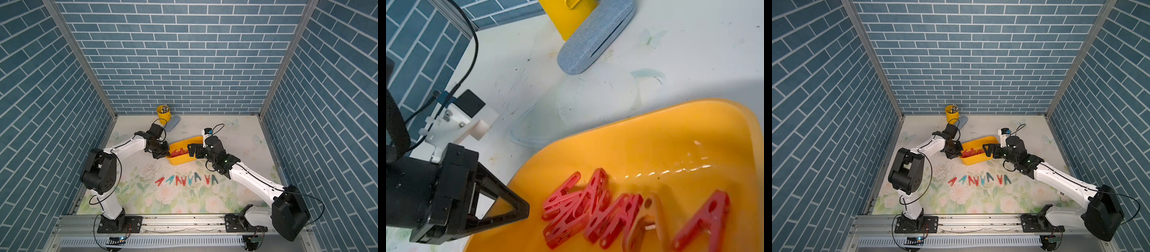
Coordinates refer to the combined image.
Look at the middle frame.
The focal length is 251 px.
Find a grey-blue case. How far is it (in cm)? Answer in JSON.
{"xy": [596, 36], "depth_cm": 40.7}
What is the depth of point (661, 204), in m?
0.244
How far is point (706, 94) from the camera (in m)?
0.315
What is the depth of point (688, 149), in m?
0.240
